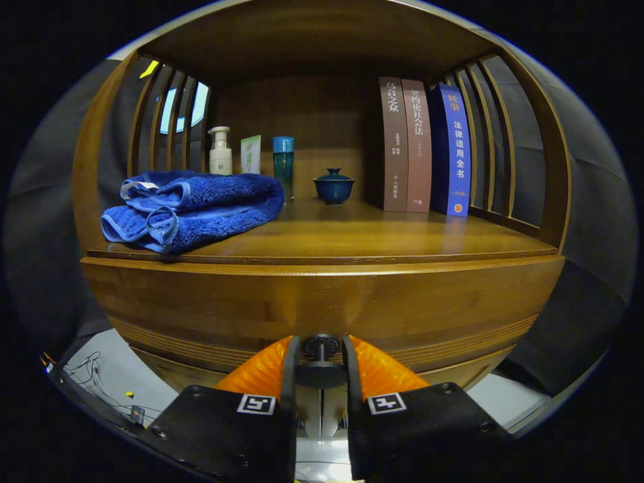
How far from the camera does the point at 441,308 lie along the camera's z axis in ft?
0.430

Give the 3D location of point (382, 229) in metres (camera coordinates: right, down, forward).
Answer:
(0.059, -0.013, 0.207)

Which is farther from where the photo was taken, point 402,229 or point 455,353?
point 402,229

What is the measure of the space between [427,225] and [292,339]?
0.634ft

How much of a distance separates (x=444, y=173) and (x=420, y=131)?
82 mm

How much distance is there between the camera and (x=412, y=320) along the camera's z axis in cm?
13.3

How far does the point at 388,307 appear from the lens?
130 millimetres

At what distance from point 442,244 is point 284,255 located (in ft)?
0.415

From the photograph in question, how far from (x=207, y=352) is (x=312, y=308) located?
101 millimetres

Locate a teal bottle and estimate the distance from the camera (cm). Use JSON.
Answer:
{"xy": [283, 164], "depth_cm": 36.5}

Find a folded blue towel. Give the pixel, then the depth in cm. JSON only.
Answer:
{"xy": [191, 208], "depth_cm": 16.4}

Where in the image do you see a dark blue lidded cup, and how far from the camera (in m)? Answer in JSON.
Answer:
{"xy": [334, 186], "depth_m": 0.342}

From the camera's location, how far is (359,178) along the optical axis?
45.9cm

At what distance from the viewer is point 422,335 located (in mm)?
136

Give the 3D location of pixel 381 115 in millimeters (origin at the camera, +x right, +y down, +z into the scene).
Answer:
(92, -228, 281)

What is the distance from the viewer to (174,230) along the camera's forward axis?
0.424 ft

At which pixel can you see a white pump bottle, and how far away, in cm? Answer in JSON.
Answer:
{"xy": [220, 151], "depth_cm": 34.8}

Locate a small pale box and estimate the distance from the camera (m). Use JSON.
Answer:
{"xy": [250, 154], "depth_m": 0.359}

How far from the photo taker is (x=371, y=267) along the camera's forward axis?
134 millimetres

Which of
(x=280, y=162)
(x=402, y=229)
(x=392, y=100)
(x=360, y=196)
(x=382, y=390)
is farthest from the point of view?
(x=360, y=196)

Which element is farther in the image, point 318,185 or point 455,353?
point 318,185

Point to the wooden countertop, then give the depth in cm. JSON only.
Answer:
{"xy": [371, 235], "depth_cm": 19.0}

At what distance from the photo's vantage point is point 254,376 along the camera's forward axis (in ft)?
0.272
